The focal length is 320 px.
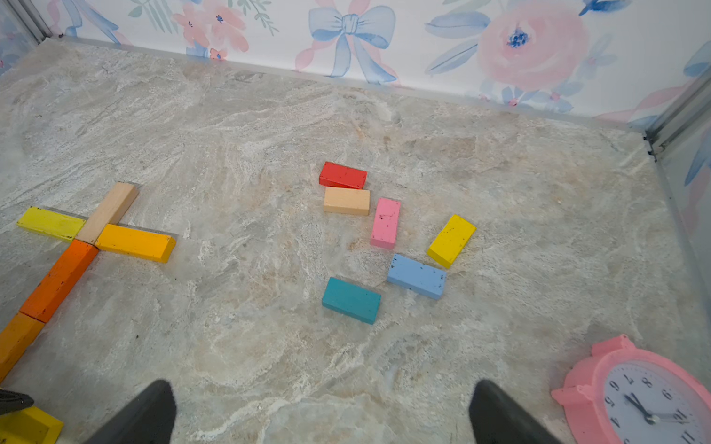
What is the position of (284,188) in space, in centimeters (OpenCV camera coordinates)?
(-10.3, -4.4, 43.5)

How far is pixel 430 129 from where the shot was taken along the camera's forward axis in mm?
512

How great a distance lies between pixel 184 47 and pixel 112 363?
21.78 inches

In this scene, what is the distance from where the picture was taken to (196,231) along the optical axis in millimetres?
391

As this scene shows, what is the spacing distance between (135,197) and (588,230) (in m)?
0.601

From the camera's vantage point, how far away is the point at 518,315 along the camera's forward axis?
368 mm

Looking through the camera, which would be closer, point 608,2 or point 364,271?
point 364,271

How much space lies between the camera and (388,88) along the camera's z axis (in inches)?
21.89

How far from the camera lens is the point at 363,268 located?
1.255ft

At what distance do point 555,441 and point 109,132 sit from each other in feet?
2.015

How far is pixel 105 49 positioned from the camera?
1.895 ft

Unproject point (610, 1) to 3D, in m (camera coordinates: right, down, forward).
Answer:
(0.330, -0.270, 0.445)

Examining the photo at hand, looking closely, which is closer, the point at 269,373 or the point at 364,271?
the point at 269,373

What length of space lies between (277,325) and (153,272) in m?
0.165

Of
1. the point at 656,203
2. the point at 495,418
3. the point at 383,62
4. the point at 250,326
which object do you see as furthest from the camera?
the point at 383,62

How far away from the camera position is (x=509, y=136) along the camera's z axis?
1.681 feet

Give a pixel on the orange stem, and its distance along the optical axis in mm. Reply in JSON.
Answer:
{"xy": [59, 275], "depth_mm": 335}

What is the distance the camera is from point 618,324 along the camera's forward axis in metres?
0.371
